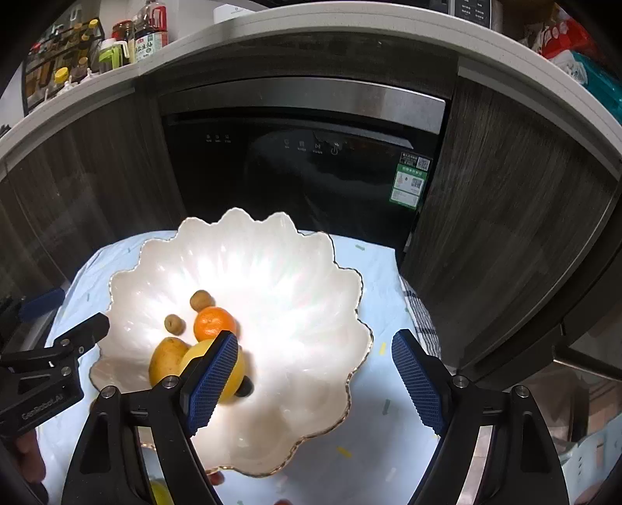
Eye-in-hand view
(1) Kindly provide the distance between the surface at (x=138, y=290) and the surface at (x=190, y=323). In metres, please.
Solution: The distance is about 0.079 metres.
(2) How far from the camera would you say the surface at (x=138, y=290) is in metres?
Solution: Looks like 0.232 metres.
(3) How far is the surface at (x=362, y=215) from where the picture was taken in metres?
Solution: Estimated at 0.395 metres.
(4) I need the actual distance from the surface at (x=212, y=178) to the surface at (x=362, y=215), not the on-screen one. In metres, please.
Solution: Just about 0.344 metres.
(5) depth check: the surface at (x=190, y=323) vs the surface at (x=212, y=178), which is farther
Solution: The surface at (x=212, y=178) is more distant.
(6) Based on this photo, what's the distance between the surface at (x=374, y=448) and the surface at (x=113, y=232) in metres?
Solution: ~0.677 metres
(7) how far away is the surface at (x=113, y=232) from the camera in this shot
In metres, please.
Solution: It's roughly 0.444 metres from the lens.
